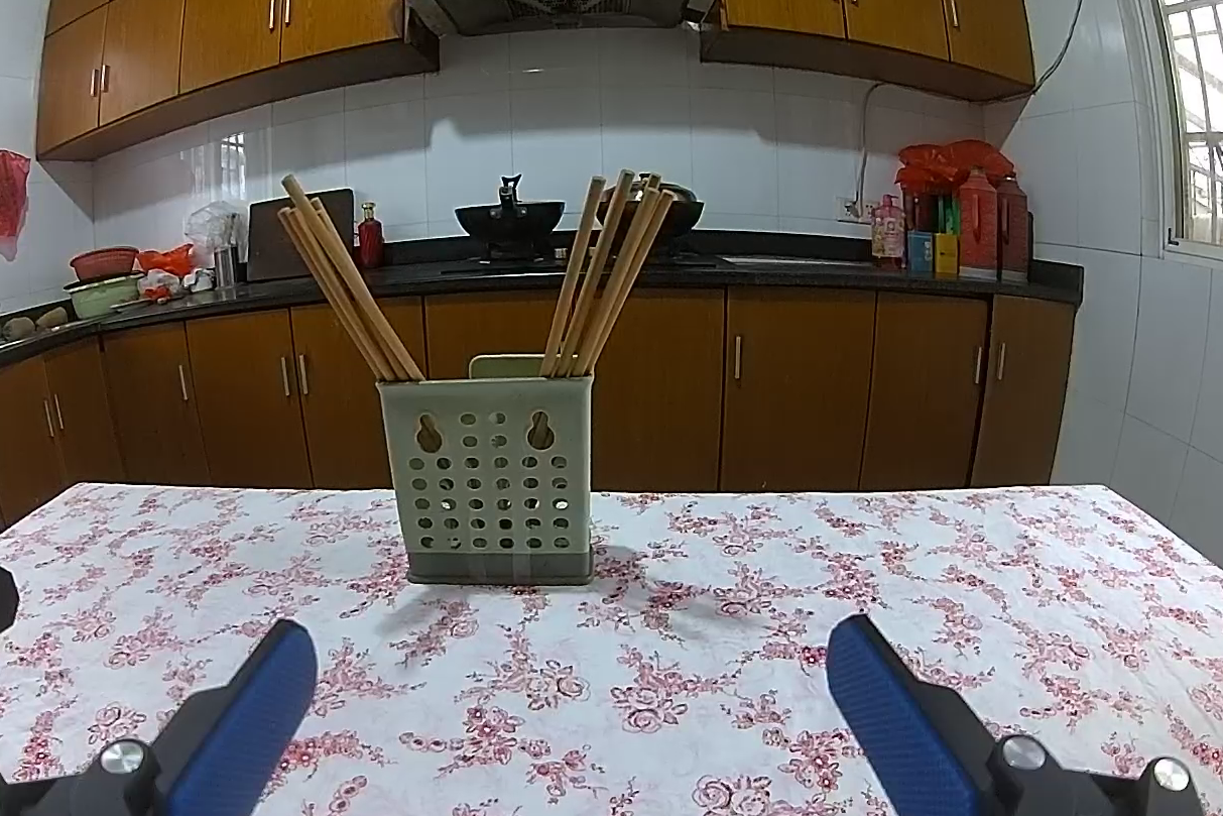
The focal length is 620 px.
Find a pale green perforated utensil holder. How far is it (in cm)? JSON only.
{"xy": [493, 493], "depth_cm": 39.1}
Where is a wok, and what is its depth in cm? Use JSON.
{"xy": [508, 216], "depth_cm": 155.9}
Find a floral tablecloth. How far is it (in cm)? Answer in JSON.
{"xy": [678, 755], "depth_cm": 26.3}
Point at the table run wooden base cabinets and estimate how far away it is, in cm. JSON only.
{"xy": [799, 382], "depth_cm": 153.6}
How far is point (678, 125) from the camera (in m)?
1.82
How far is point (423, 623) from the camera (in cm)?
36.5
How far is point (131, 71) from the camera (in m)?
1.42
